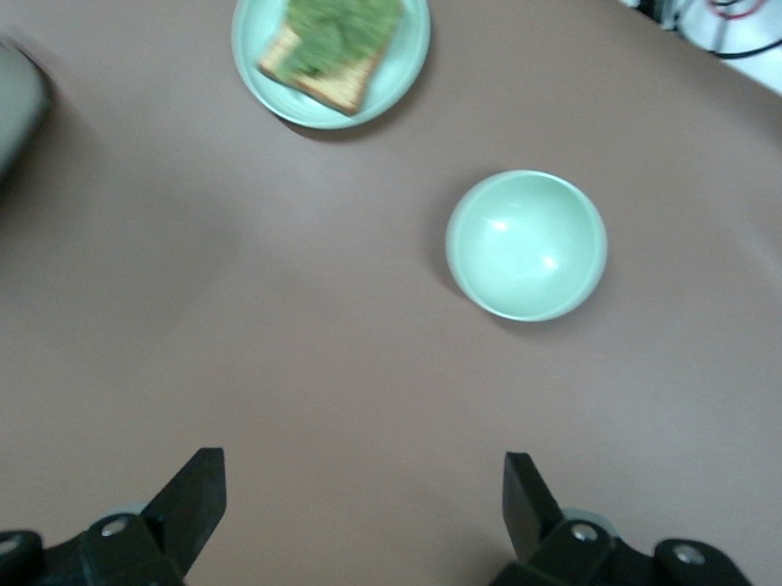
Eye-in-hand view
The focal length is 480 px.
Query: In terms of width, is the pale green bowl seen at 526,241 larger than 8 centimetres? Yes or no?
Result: Yes.
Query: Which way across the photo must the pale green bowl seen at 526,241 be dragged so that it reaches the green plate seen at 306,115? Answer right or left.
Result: Left.
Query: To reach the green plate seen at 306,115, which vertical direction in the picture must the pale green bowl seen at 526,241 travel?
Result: Up.
